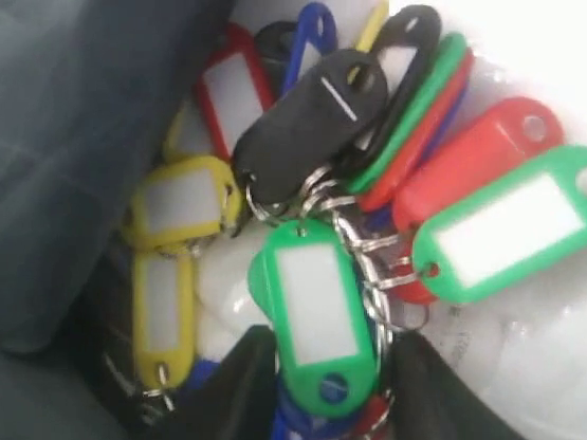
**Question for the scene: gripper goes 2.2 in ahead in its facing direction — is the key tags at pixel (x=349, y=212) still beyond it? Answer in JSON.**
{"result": false}

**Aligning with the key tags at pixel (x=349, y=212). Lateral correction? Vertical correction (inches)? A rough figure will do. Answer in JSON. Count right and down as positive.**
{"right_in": 0, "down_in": -1}

